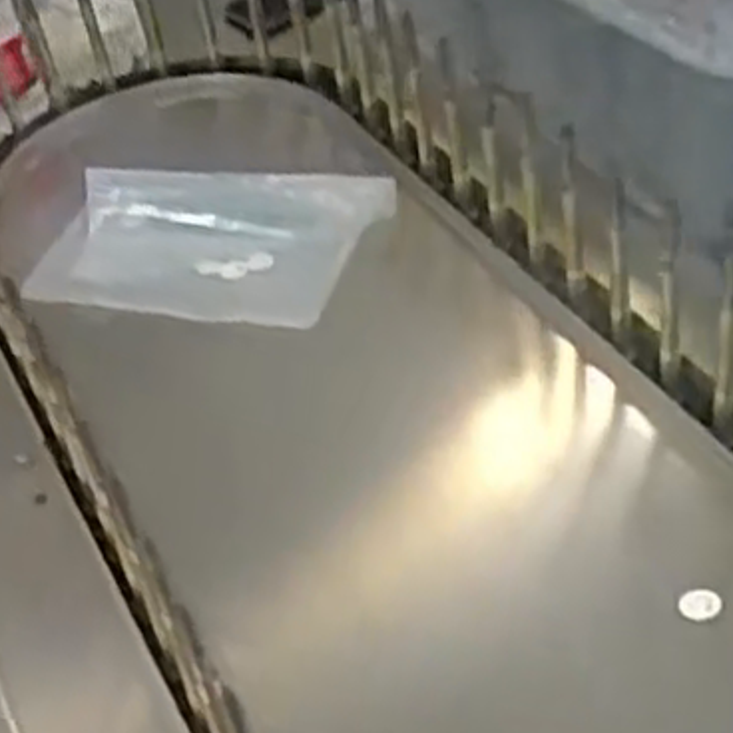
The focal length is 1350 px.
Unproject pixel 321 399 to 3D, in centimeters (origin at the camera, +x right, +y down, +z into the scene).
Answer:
(-3.2, 2.3, 94.3)

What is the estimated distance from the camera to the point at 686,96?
936 mm

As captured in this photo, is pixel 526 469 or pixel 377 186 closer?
pixel 526 469

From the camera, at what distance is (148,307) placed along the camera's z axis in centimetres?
96.7

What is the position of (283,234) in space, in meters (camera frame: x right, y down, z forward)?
(-0.061, -0.098, 0.996)

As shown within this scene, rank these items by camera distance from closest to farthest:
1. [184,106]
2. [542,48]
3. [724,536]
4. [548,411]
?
1. [724,536]
2. [548,411]
3. [542,48]
4. [184,106]

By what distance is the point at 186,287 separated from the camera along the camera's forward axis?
0.983 m

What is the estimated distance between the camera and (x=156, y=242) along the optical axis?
3.339ft

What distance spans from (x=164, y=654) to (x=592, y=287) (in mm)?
376

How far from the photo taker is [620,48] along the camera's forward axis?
37.04 inches

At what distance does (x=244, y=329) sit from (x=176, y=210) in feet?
0.448

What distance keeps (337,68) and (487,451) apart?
0.381 metres

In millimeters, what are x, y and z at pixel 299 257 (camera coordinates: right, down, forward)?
(-49, -79, 984)

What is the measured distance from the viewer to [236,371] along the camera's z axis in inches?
37.65

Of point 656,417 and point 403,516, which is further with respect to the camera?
point 403,516

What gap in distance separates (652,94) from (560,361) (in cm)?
21.1

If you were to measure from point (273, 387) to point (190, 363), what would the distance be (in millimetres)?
64

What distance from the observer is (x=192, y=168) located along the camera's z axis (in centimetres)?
104.9

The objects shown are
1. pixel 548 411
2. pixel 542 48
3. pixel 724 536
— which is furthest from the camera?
pixel 542 48

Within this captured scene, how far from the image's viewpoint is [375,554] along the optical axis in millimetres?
923

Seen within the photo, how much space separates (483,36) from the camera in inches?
41.57

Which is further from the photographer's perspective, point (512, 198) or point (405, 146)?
point (405, 146)

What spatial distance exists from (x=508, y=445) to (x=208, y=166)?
0.341 m
